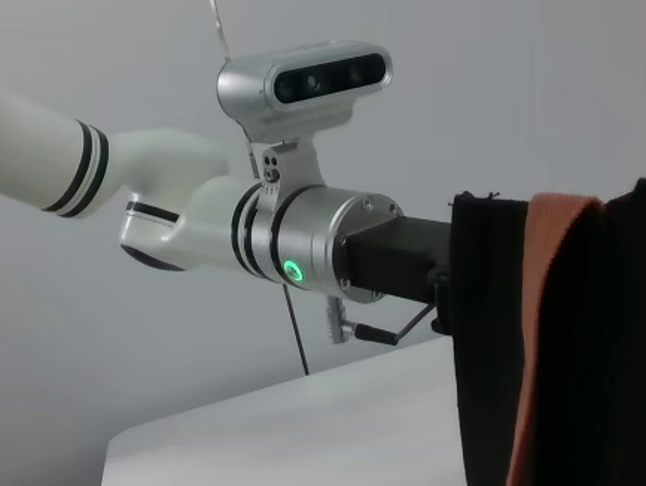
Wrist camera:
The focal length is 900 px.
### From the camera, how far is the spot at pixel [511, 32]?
86.4cm

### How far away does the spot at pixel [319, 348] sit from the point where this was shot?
87.5cm

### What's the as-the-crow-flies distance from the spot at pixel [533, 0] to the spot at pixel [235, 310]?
40.8cm

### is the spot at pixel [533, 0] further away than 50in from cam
no

